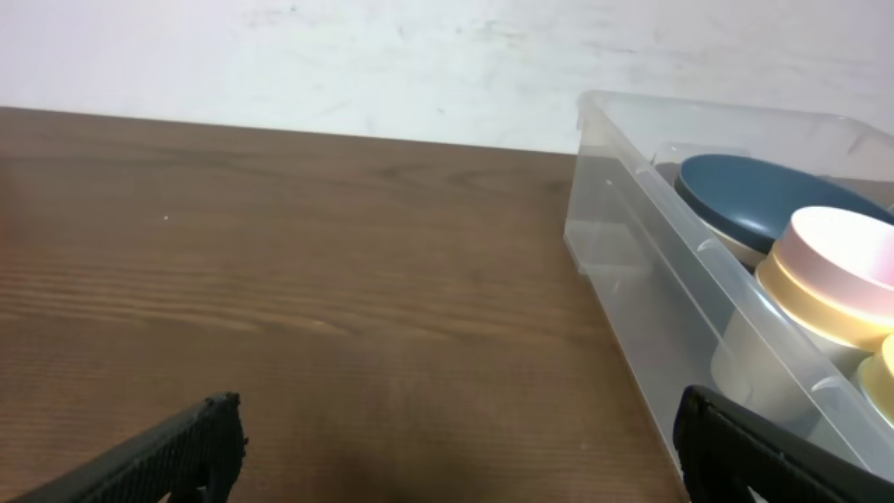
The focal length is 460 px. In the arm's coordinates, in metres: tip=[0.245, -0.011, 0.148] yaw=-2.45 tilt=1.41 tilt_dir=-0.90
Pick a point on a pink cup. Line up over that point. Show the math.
Pink cup: at (833, 250)
Going straight down, the gripper lands: below the picture
Offset right in the picture ≈ 0.200 m
Offset up in the picture ≈ 0.129 m
Picture right, in the arm's axes = (cos(yaw), sin(yaw)) = (cos(-2.45), sin(-2.45)) = (-0.770, -0.638)
Picture up, in the arm's axes = (-sin(yaw), cos(yaw)) = (0.638, -0.770)
Move = offset right × picture right + offset up × picture up = 0.200 × (-0.770, -0.638) + 0.129 × (0.638, -0.770) = (-0.072, -0.227) m
Target = tip + move = (0.245, -0.011) + (-0.072, -0.227) = (0.173, -0.238) m
Distance to move = √((-0.072)² + (-0.227)²) = 0.238 m
Lined up before the move (within 0.02 m)? 0.238 ≥ 0.02, so no
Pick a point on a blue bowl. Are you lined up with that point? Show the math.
Blue bowl: at (743, 193)
Going straight down, the gripper lands: below the picture
Offset right in the picture ≈ 0.276 m
Offset up in the picture ≈ 0.304 m
Picture right, in the arm's axes = (cos(yaw), sin(yaw)) = (cos(-2.45), sin(-2.45)) = (-0.770, -0.638)
Picture up, in the arm's axes = (-sin(yaw), cos(yaw)) = (0.638, -0.770)
Move = offset right × picture right + offset up × picture up = 0.276 × (-0.770, -0.638) + 0.304 × (0.638, -0.770) = (-0.019, -0.410) m
Target = tip + move = (0.245, -0.011) + (-0.019, -0.410) = (0.226, -0.421) m
Distance to move = √((-0.019)² + (-0.410)²) = 0.410 m
Lined up (within 0.02 m)? 0.410 ≥ 0.02, so no
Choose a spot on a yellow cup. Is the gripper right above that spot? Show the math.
Yellow cup: at (833, 320)
Going straight down, the gripper lands: below the picture
Offset right in the picture ≈ 0.199 m
Offset up in the picture ≈ 0.105 m
Picture right, in the arm's axes = (cos(yaw), sin(yaw)) = (cos(-2.45), sin(-2.45)) = (-0.770, -0.638)
Picture up, in the arm's axes = (-sin(yaw), cos(yaw)) = (0.638, -0.770)
Move = offset right × picture right + offset up × picture up = 0.199 × (-0.770, -0.638) + 0.105 × (0.638, -0.770) = (-0.086, -0.208) m
Target = tip + move = (0.245, -0.011) + (-0.086, -0.208) = (0.159, -0.219) m
Distance to move = √((-0.086)² + (-0.208)²) = 0.225 m
Lined up (within 0.02 m)? 0.225 ≥ 0.02, so no
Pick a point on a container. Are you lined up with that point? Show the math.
Container: at (675, 287)
Going straight down, the gripper lands: below the picture
Offset right in the picture ≈ 0.136 m
Offset up in the picture ≈ 0.138 m
Picture right, in the arm's axes = (cos(yaw), sin(yaw)) = (cos(-2.45), sin(-2.45)) = (-0.770, -0.638)
Picture up, in the arm's axes = (-sin(yaw), cos(yaw)) = (0.638, -0.770)
Move = offset right × picture right + offset up × picture up = 0.136 × (-0.770, -0.638) + 0.138 × (0.638, -0.770) = (-0.017, -0.193) m
Target = tip + move = (0.245, -0.011) + (-0.017, -0.193) = (0.228, -0.204) m
Distance to move = √((-0.017)² + (-0.193)²) = 0.194 m
Lined up (within 0.02 m)? 0.194 ≥ 0.02, so no
